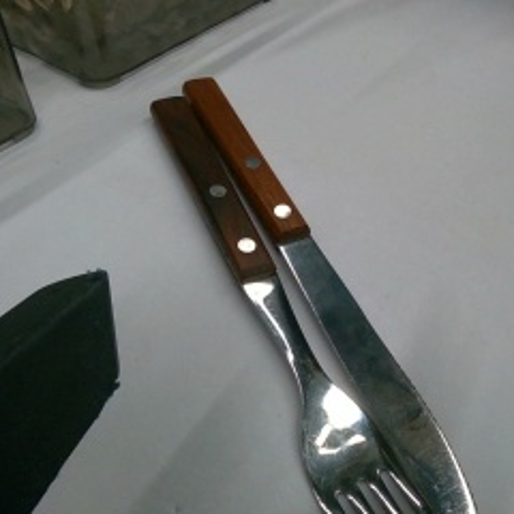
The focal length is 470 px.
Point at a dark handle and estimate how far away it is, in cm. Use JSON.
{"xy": [238, 240], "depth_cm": 15.1}
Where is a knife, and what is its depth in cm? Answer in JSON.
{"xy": [401, 416], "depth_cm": 12.5}
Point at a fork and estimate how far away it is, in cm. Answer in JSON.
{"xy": [358, 482], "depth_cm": 11.5}
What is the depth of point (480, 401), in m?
0.14
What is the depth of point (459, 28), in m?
0.30
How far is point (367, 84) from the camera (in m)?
0.24
